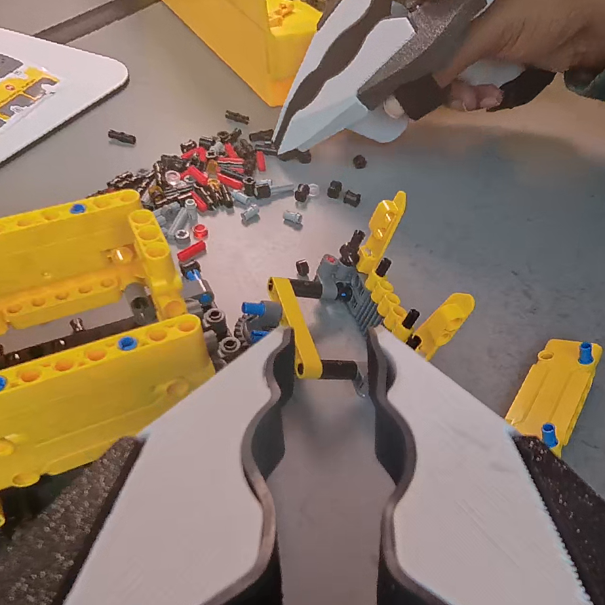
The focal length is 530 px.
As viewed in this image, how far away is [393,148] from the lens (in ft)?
1.180

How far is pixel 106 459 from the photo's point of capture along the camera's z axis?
0.089 metres

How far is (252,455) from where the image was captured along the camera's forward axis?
0.091m

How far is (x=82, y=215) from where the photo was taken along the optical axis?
182 millimetres

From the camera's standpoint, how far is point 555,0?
0.949 feet

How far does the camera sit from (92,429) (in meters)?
0.153
